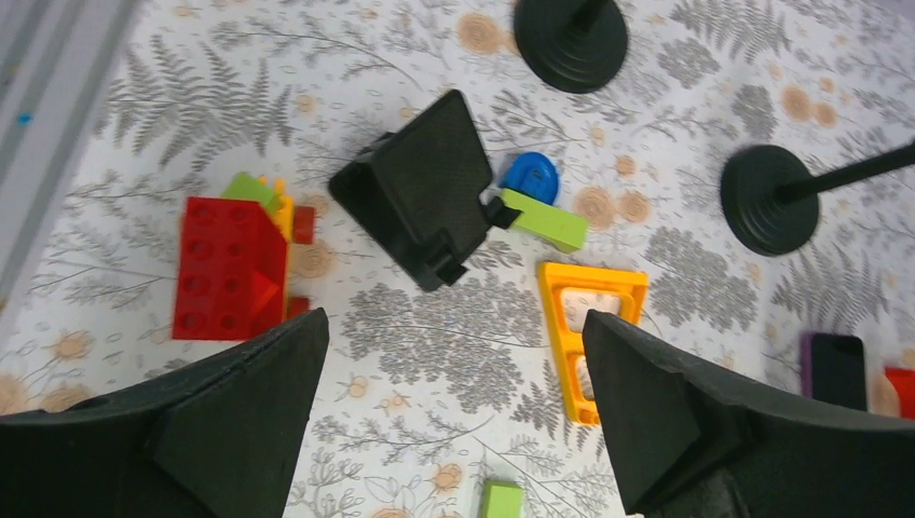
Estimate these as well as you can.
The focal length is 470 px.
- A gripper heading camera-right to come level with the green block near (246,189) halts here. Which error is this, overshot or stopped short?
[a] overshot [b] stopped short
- [a] overshot
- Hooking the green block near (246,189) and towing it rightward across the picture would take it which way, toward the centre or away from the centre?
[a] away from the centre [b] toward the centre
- [b] toward the centre
